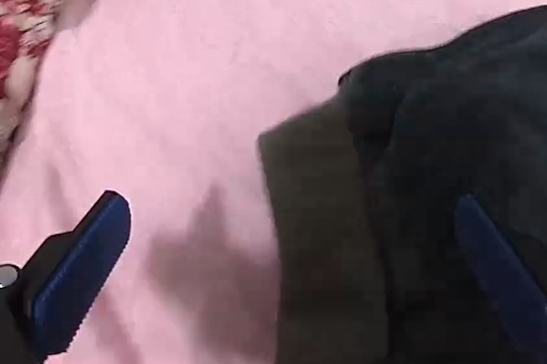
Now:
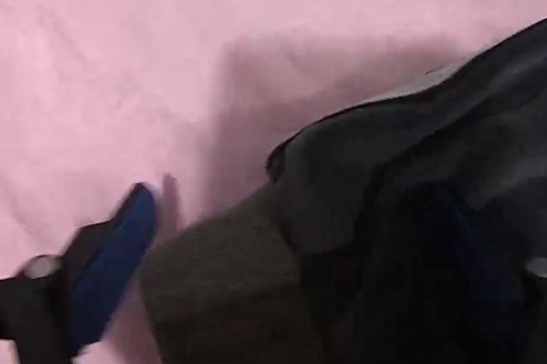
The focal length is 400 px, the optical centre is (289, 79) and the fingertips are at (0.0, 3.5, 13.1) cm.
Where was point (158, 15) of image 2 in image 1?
[259, 8]
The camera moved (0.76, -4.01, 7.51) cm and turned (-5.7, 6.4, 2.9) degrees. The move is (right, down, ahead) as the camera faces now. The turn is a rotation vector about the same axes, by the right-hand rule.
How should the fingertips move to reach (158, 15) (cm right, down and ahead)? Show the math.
Same point in image 1: (259, 8)
Lens distortion: too large to triangulate
Depth by eye ≈ 16.4 cm
Right of the camera ≈ -5.6 cm
Down from the camera ≈ -2.8 cm
From the fingertips = (right, down, depth) - fingertips = (-5.6, -2.8, 16.4) - (0.0, 3.5, 13.1) = (-5.6, -6.3, 3.3) cm
Between the fingers? no
